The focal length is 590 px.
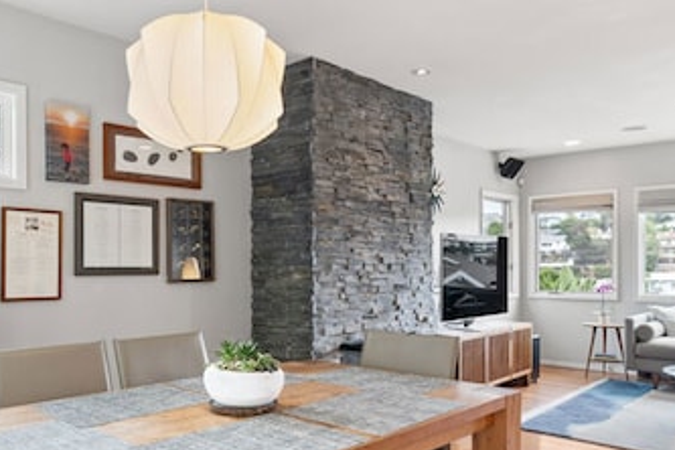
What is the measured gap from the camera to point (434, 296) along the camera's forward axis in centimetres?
552

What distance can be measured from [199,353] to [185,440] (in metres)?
1.09

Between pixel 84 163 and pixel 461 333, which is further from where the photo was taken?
pixel 461 333

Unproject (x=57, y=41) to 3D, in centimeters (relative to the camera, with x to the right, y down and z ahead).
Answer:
(-150, -98, 306)

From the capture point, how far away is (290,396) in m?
1.99

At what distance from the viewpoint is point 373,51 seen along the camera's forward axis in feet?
12.8

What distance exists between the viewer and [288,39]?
3590 millimetres

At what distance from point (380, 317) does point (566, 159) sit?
424 centimetres

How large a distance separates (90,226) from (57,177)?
31 centimetres

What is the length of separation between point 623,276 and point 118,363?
641 centimetres

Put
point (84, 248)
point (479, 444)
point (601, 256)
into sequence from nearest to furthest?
point (479, 444)
point (84, 248)
point (601, 256)

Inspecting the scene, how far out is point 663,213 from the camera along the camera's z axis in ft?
23.3

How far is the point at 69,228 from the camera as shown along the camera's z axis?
9.92 ft

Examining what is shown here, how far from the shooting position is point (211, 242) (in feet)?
12.4

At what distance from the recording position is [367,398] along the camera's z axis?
1995 mm

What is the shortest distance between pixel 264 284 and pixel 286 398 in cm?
206

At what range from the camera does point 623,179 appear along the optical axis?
287 inches

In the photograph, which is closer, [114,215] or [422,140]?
[114,215]

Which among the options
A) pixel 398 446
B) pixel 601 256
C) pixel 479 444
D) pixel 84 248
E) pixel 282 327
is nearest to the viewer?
pixel 398 446

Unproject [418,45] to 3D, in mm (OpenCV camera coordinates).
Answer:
(467, -1089, 3838)

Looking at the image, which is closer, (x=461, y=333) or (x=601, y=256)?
(x=461, y=333)

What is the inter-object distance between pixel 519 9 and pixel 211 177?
1.99m

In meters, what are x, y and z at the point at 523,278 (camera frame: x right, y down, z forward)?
(2.29, 0.71, 7.82)
